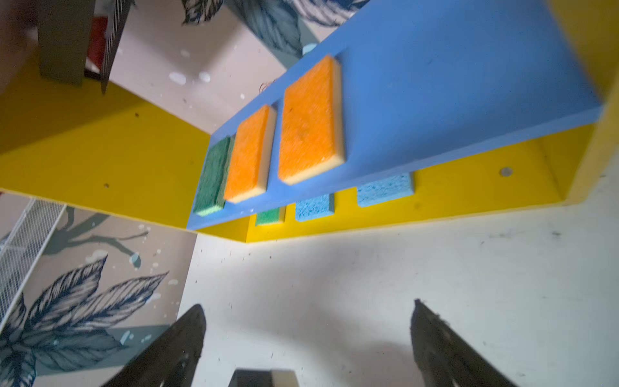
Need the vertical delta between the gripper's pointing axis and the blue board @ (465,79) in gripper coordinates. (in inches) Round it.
up 3

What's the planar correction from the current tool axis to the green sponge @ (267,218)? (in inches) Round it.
left 3; down 6

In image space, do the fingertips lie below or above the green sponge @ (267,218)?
below

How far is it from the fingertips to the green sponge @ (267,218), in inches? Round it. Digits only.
14

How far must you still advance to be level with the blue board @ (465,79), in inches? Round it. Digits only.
4

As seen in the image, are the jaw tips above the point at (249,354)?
yes

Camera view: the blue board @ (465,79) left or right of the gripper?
right

